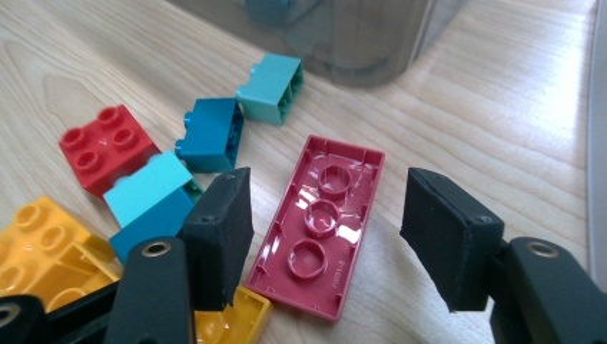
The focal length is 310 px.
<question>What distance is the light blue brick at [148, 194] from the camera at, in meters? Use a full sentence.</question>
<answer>The light blue brick at [148, 194] lies at roughly 0.12 m from the camera.</answer>
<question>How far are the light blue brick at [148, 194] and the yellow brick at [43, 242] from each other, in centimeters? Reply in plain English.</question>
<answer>Straight-line distance, the light blue brick at [148, 194] to the yellow brick at [43, 242]: 4 cm.</answer>
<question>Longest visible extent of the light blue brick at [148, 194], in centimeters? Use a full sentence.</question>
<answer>The longest visible dimension of the light blue brick at [148, 194] is 3 cm.</answer>
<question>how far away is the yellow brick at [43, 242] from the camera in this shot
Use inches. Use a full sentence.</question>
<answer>Relative to the camera, the yellow brick at [43, 242] sits at a depth of 4 in.</answer>
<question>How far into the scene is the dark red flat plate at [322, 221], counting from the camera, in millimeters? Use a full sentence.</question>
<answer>The camera sees the dark red flat plate at [322, 221] at a depth of 103 mm.</answer>
